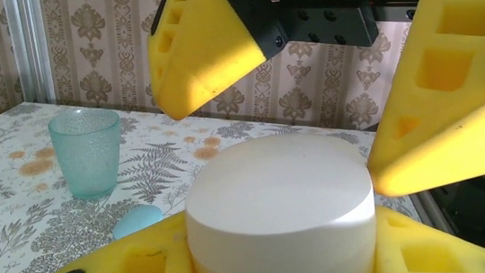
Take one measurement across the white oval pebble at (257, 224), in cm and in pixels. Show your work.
True span ≈ 3.5 cm
Opposite edges: (186, 224), (374, 224)
Span in the image = 374 - 186 = 188 px
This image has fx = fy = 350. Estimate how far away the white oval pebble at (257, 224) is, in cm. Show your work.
Distance = focal length · true span / span in the image = 350 · 3.5 / 188 = 6.5 cm
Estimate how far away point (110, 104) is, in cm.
75.1
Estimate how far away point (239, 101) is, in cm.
73.5
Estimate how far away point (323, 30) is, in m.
0.172
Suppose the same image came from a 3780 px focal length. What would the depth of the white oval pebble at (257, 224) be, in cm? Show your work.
Distance = focal length · true span / span in the image = 3780 · 3.5 / 188 = 70.4 cm
